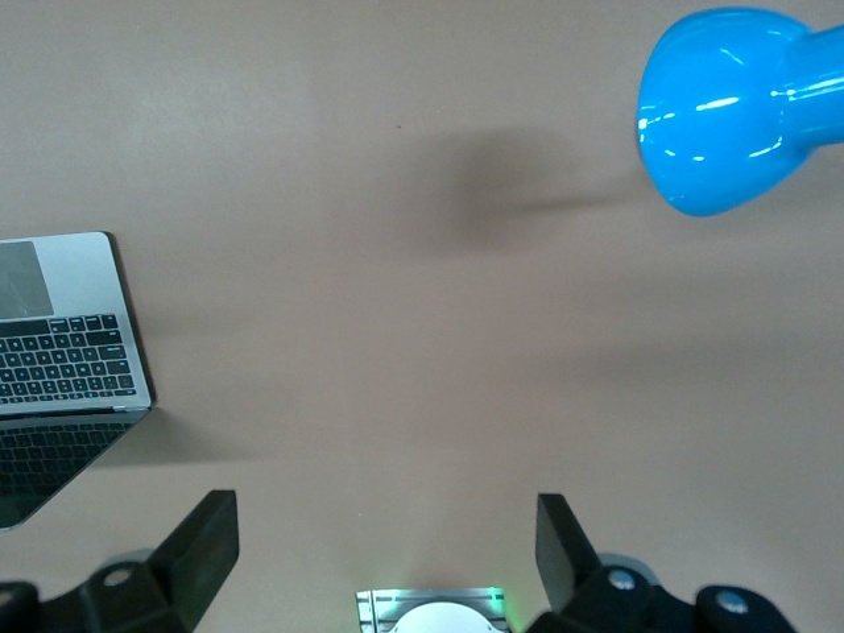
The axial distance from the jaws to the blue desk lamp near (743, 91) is 0.114 m.
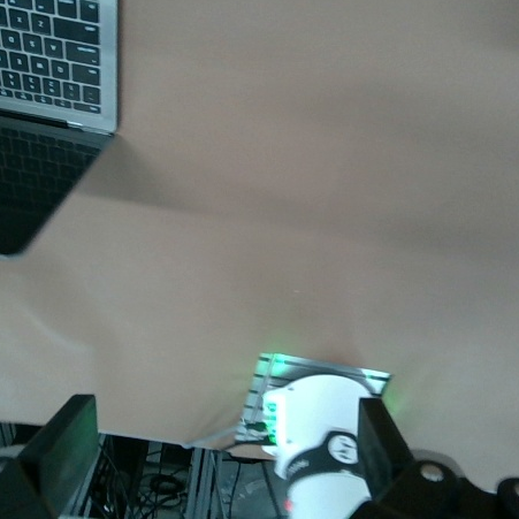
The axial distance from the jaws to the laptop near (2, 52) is 0.272 m.
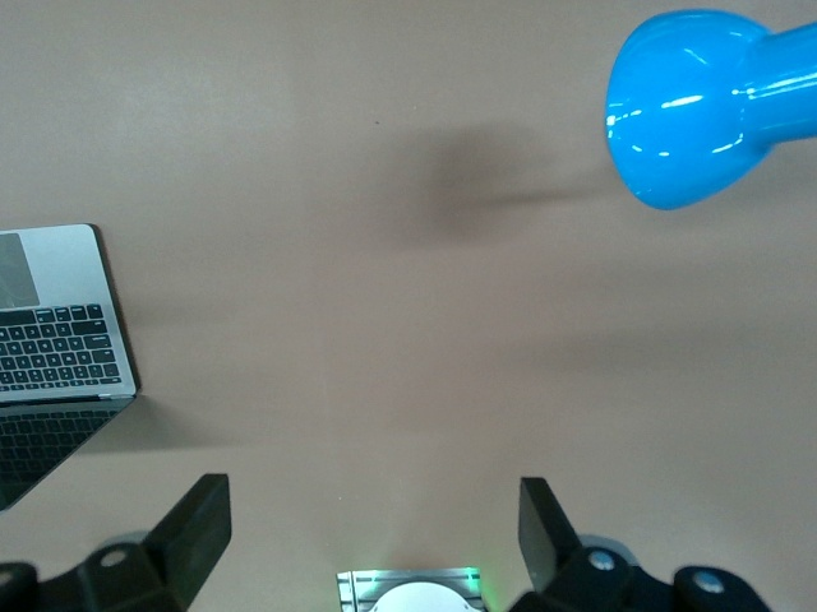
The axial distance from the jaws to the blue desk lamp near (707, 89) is 0.116 m.
